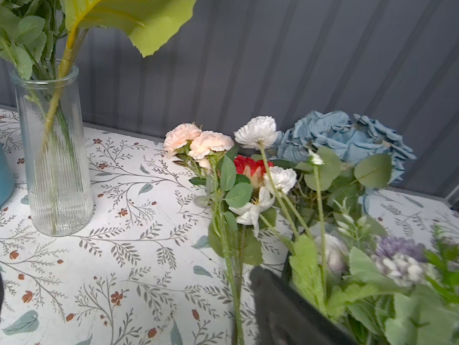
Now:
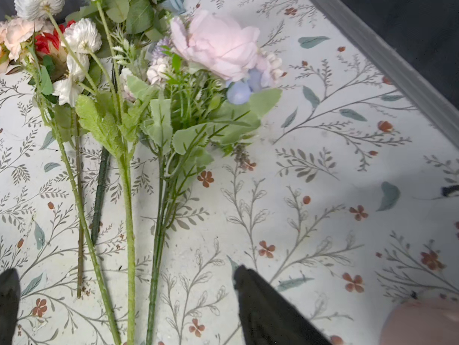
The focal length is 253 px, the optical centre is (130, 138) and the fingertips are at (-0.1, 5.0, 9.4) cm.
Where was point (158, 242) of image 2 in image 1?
out of view
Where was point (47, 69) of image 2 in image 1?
[246, 188]
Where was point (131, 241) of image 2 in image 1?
out of view
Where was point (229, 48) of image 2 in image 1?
out of view
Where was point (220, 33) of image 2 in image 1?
out of view
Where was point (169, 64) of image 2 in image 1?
[426, 271]
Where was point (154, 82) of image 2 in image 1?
[391, 275]
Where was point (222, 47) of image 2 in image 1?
out of view
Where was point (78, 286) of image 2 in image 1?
out of view
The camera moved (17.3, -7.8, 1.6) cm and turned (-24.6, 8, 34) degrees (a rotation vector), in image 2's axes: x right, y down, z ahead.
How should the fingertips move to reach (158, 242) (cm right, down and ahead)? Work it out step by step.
In image 1: out of view, so can't triangulate
Depth by eye ≈ 22.8 cm
Right of the camera ≈ 2.6 cm
Down from the camera ≈ 8.8 cm
Offset = (right, down, depth) - fingertips = (2.6, 8.8, 22.8) - (-0.1, 5.0, 9.4) = (2.7, 3.8, 13.4) cm
If I closed now, would that point be between the fingertips? no
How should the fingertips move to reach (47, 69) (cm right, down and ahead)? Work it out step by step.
In image 1: (246, 188)
Lens distortion: small
Corrected for the turn = (246, 188) rotated by (24.6, -8, -34) degrees = (189, 19)
Parallax in x = 189 - 47 = 142 px
Pixels from centre = 189 - 130 = 59 px
Depth = (focal length × move right - pixels from centre × move ahead) / parallax = (253 × 17.3 - 59 × 1.6) / 142 = (4376.9 - 94.4) / 142 = 4282.5 / 142 = 30.2 cm
Right of the camera ≈ -9.9 cm
Down from the camera ≈ -7.7 cm
Offset = (right, down, depth) - fingertips = (-9.9, -7.7, 30.2) - (-0.1, 5.0, 9.4) = (-9.8, -12.7, 20.8) cm
If I closed now, would that point be between the fingertips? no
